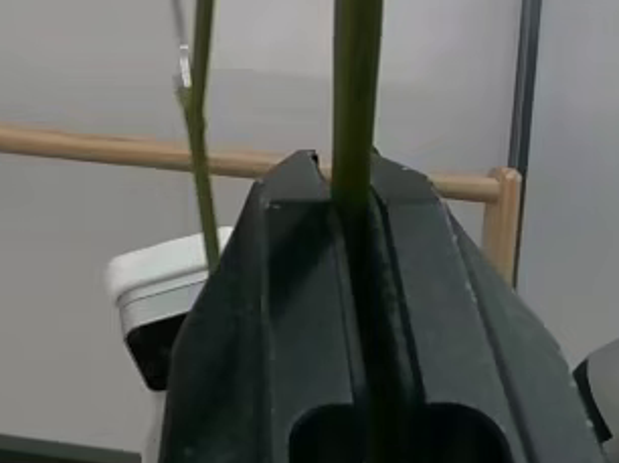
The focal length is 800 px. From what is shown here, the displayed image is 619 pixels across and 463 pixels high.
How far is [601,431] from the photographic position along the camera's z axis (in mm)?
390

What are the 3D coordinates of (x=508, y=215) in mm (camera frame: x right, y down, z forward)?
(192, -17, 792)

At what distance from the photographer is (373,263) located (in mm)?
74

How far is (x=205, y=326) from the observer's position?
0.228ft

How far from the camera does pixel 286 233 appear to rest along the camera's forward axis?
0.074 m

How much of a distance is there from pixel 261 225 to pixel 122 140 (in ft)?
2.378

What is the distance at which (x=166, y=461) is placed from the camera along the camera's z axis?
0.213 ft

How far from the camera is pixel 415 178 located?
82 mm

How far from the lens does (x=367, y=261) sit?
7.5 cm

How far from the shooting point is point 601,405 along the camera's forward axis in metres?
0.392

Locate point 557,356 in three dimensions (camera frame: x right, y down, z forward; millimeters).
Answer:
(21, 10, 70)

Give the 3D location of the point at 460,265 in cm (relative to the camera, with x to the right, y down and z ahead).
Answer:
(1.3, 0.3, 7.2)

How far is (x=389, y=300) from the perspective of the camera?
0.227 ft
